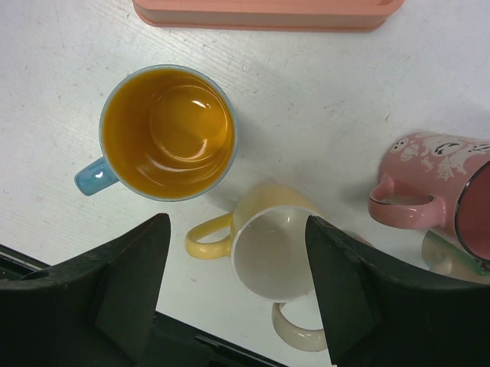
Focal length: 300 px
Q: As the image shows it, is the yellow mug at <264, 245> left or right of the pink mug at <441, 171>? Return JSON.
A: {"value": "left"}
Q: Which way along the image's horizontal axis does the blue mug at <169, 131> need to go to meet the pink mug at <441, 171>? Reply with left or right. Return JSON.
A: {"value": "right"}
Q: Tell me whether the yellow mug at <264, 245> needs to go down or up in the image to reach the pink mug at <441, 171>. Return JSON.
A: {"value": "up"}
Q: Going by the photo, to move the yellow mug at <264, 245> to where the tray at <357, 15> is, would you go right or left? Return JSON.
A: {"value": "right"}
